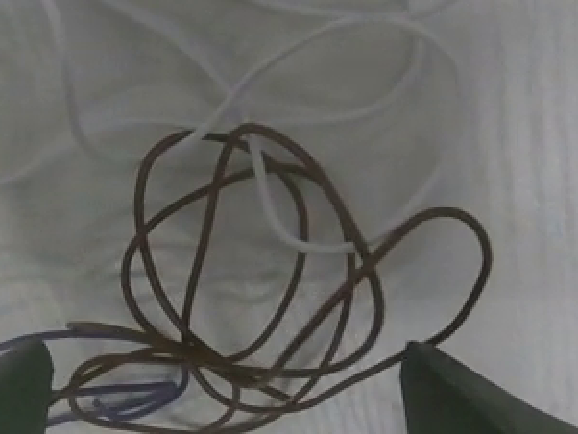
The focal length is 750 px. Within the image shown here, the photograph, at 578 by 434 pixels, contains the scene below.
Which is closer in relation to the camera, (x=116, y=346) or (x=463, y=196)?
(x=463, y=196)

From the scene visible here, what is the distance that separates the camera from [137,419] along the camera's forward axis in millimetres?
192

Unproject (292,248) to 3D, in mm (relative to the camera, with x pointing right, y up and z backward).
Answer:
(1, -6, -168)

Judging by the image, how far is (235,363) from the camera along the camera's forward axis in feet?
0.584

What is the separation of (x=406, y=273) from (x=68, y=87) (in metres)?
0.082

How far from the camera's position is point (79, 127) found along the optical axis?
0.159 m

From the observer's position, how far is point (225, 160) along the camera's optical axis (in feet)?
0.520

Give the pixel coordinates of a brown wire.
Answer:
(244, 269)

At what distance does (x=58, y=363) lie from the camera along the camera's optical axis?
185 mm

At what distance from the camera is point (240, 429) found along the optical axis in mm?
189

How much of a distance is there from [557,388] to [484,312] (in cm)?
2.8

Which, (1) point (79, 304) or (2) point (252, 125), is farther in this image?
(1) point (79, 304)

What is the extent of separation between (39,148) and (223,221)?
1.67 inches

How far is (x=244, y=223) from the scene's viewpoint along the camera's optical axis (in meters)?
0.166

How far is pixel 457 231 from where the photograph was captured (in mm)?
164

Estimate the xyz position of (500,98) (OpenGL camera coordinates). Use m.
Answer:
(0.041, 0.023, -0.152)

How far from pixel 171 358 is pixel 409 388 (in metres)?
0.059
